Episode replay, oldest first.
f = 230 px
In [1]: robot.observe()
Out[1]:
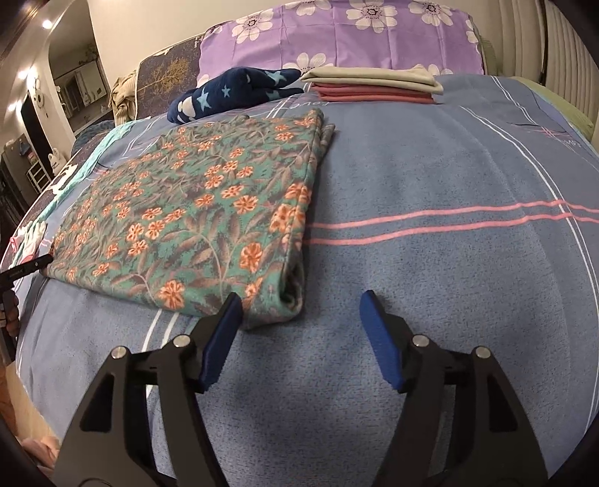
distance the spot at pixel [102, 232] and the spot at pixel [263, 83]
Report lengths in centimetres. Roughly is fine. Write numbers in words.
Forty-one centimetres.
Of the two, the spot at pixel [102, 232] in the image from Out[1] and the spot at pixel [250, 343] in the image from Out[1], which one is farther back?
The spot at pixel [102, 232] in the image from Out[1].
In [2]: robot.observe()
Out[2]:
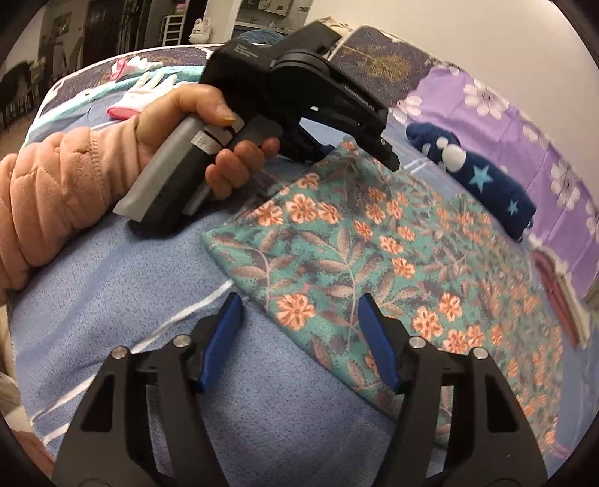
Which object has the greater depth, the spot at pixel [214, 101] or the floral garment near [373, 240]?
The floral garment near [373, 240].
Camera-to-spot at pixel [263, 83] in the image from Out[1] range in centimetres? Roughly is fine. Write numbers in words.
Forty centimetres.
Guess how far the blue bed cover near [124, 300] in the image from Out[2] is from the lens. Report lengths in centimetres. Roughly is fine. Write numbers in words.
Nine centimetres.
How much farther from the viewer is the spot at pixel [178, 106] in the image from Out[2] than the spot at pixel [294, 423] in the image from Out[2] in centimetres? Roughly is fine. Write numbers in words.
Four centimetres.
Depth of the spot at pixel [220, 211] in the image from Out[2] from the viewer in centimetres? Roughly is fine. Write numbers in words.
Fifteen centimetres.
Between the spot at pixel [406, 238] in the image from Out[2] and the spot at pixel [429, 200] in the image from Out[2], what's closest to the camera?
The spot at pixel [406, 238] in the image from Out[2].
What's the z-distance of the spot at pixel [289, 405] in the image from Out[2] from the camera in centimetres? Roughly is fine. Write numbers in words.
Nine centimetres.
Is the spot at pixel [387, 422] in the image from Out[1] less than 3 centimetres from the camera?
Nope.
